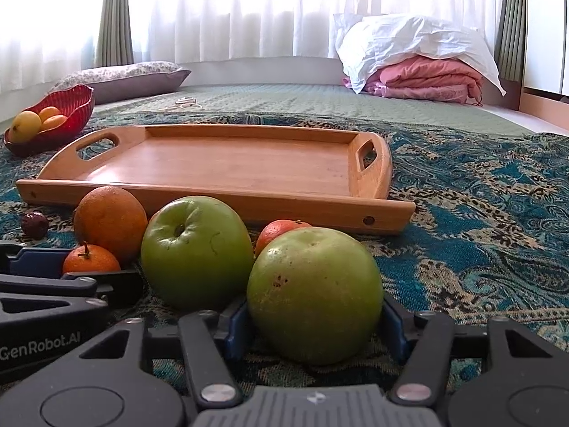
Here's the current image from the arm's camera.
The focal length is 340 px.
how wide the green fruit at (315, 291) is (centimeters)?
Just about 4.9 cm.
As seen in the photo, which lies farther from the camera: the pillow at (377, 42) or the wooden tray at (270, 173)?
The pillow sits farther back.
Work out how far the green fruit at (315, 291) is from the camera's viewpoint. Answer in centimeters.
It's roughly 11.4 cm from the lens.
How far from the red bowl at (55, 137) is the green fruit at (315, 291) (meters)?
Around 0.589 m.
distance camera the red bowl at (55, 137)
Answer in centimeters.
Around 44.5 cm.
